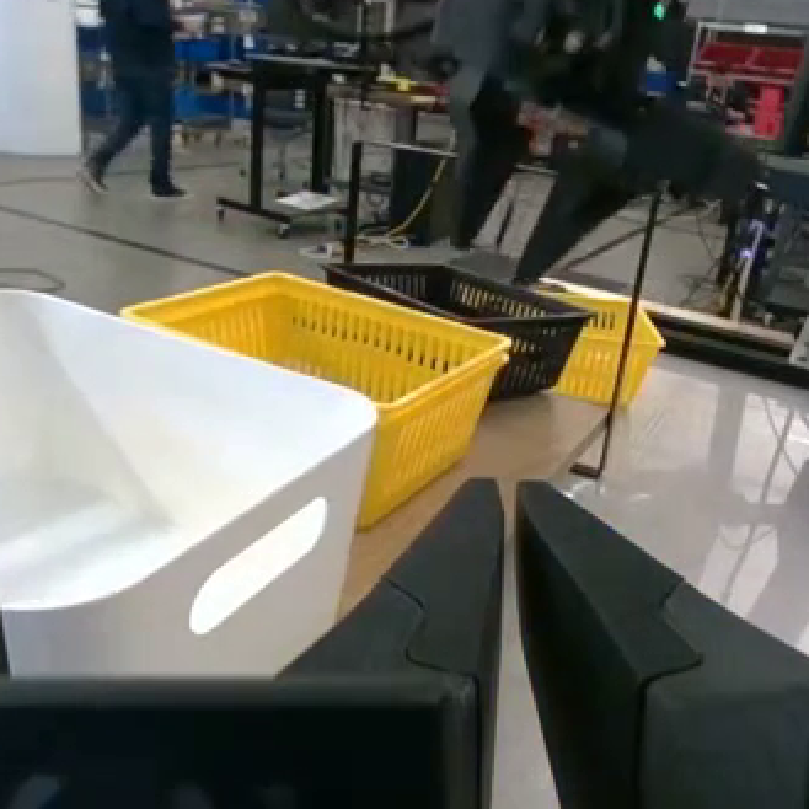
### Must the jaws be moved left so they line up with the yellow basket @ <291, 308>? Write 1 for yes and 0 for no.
1

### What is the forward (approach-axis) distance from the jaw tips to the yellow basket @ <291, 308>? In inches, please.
16.2

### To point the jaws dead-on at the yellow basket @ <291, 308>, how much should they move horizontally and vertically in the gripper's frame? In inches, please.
left by 4.2 / down by 3.3

